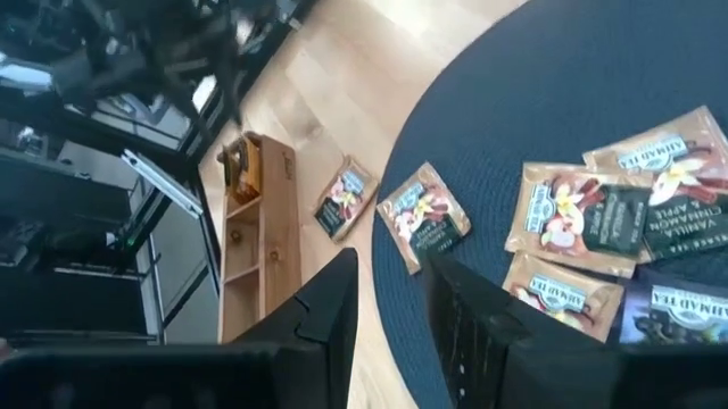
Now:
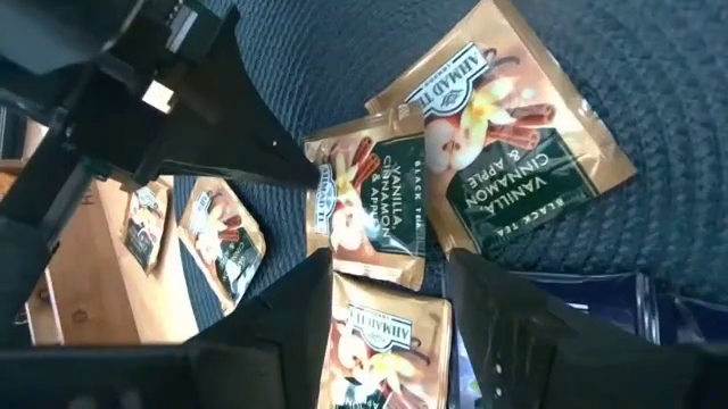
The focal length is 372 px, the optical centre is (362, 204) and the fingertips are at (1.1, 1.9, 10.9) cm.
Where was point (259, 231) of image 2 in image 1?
[465, 217]
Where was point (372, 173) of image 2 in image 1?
[597, 202]
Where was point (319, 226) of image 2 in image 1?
[530, 226]
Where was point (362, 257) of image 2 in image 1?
[571, 252]
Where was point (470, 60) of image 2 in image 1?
[675, 144]
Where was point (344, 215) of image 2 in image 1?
[562, 223]
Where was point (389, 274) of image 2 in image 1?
[597, 267]
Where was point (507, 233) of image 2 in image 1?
[679, 251]
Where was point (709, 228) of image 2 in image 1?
out of view
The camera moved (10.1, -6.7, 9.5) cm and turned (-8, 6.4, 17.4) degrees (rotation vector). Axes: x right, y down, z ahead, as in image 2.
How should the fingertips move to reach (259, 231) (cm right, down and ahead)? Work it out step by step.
In image 1: (465, 217)
Lens distortion: small
Without the rotation = (465, 217) rotated by (8, -6.4, -17.4) degrees = (414, 141)
Disparity in x = 414 − 259 = 155 px
Pixels from centre = 414 − 362 = 52 px
Depth = (focal length × move right − pixels from centre × move ahead) ÷ disparity = (372 × 10.1 − 52 × 9.5) ÷ 155 = (3757.2 − 494) ÷ 155 = 3263.2 ÷ 155 = 21.1 cm
Right of the camera = (x − centre x) × depth ÷ focal length = (259 − 362) × 21.1 ÷ 372 = -5.8 cm
Down from the camera = (y − centre y) × depth ÷ focal length = (231 − 204) × 21.1 ÷ 372 = 1.5 cm
Offset = (right, down, depth) − fingertips = (-5.8, 1.5, 21.1) − (1.1, 1.9, 10.9) = (-6.9, -0.4, 10.2) cm
Between the fingers? no
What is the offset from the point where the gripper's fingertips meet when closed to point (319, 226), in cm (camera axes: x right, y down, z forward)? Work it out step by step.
In image 1: (530, 226)
Lens distortion: small
Without the rotation = (530, 226) rotated by (8, -6.4, -17.4) degrees = (475, 131)
Disparity in x = 475 − 319 = 156 px
Pixels from centre = 475 − 362 = 113 px
Depth = (focal length × move right − pixels from centre × move ahead) ÷ disparity = (372 × 10.1 − 113 × 9.5) ÷ 156 = (3757.2 − 1073.5) ÷ 156 = 2683.7 ÷ 156 = 17.2 cm
Right of the camera = (x − centre x) × depth ÷ focal length = (319 − 362) × 17.2 ÷ 372 = -2.0 cm
Down from the camera = (y − centre y) × depth ÷ focal length = (226 − 204) × 17.2 ÷ 372 = 1.0 cm
Offset = (right, down, depth) − fingertips = (-2.0, 1.0, 17.2) − (1.1, 1.9, 10.9) = (-3.1, -0.9, 6.3) cm
Between the fingers? no
